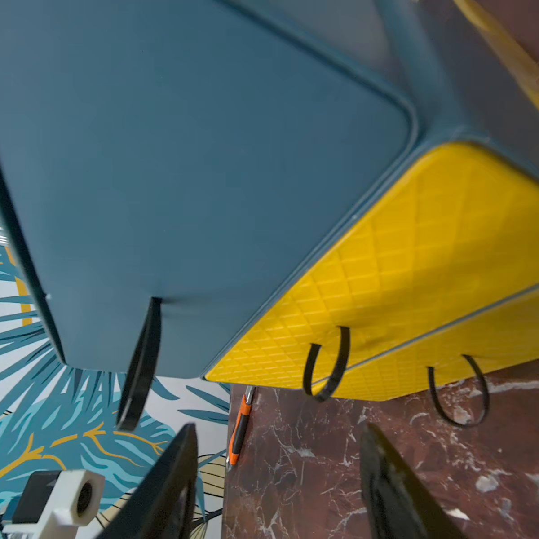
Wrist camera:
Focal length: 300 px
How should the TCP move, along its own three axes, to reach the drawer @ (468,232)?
right 5 centimeters, then up 6 centimeters, then forward 1 centimeter
